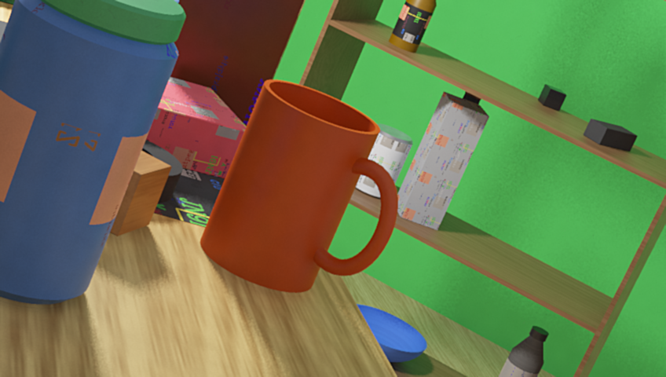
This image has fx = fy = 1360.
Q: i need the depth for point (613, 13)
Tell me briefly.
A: Approximately 3.24 m.
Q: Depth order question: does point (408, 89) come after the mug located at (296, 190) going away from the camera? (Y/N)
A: Y
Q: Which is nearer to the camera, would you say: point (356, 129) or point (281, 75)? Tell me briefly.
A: Point (356, 129) is nearer the lens.
